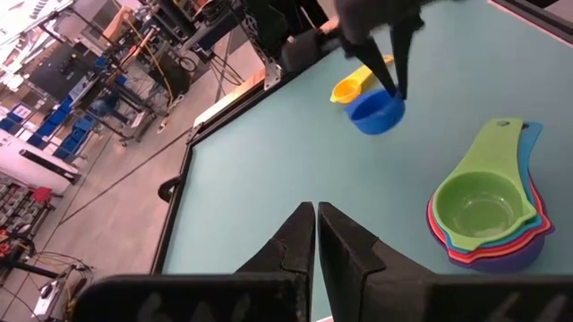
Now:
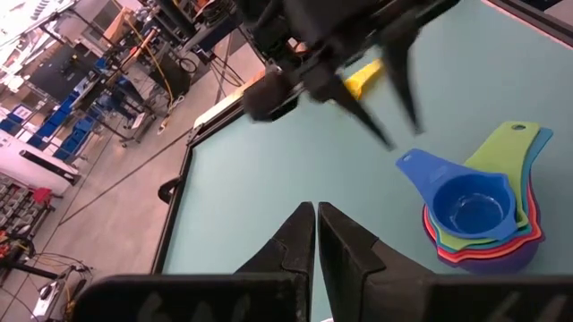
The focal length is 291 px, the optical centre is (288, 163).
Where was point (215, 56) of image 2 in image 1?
[214, 55]
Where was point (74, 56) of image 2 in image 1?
[74, 55]
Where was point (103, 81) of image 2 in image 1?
[102, 80]
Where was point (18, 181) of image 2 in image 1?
[18, 180]
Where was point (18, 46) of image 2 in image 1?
[17, 45]
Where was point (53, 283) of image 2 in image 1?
[53, 283]
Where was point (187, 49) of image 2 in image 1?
[187, 48]
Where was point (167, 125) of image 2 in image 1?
[167, 124]
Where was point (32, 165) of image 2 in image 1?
[32, 165]
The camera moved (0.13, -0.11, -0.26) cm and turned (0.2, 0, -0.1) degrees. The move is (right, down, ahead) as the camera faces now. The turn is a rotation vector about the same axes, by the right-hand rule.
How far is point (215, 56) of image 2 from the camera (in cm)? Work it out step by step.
Match in image 1: (214, 55)
Lens distortion: small
Corrected for the turn = (214, 55) rotated by (-0.2, 0, 0.1) degrees = (214, 56)
Disparity in x = 214 - 215 = -1 px, too small to triangulate
Estimated depth ≈ 120.0 cm
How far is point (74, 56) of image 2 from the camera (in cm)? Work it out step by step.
Match in image 1: (74, 55)
Lens distortion: small
Corrected for the turn = (74, 55) rotated by (-0.2, 0, 0.1) degrees = (74, 56)
Disparity in x = 74 - 74 = 0 px, too small to triangulate
Estimated depth ≈ 351.4 cm
